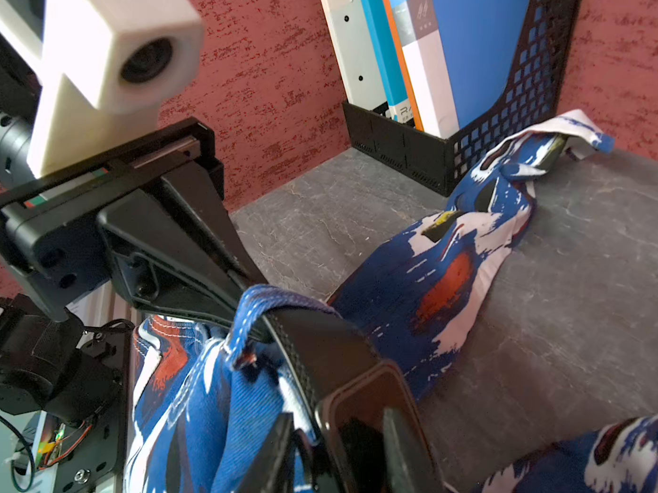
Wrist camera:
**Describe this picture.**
Black robot grippers are over a blue patterned cloth on a grey marbled surface, with a black holder of folders and binders against a red wall.

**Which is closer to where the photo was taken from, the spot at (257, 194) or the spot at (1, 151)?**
the spot at (1, 151)

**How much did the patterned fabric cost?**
The photo can't tell me what the fabric cost.

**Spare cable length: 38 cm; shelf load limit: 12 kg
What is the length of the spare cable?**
The spare cable is 38 cm long.

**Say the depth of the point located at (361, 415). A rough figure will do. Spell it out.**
nine centimetres

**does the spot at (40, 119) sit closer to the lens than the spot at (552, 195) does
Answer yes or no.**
yes

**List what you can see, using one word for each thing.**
Gripper, cloth, basket, folders, table, wall

